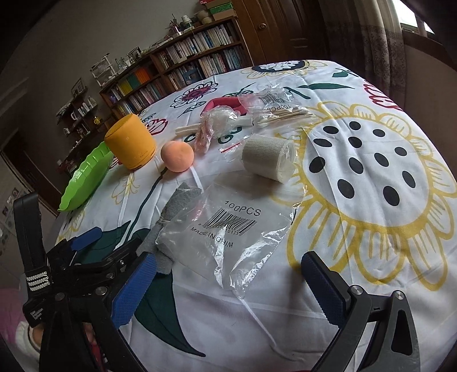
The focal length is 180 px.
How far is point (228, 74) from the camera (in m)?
0.429
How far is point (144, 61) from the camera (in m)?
1.152
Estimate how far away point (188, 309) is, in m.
0.116
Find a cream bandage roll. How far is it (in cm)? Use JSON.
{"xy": [268, 158], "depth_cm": 13.6}
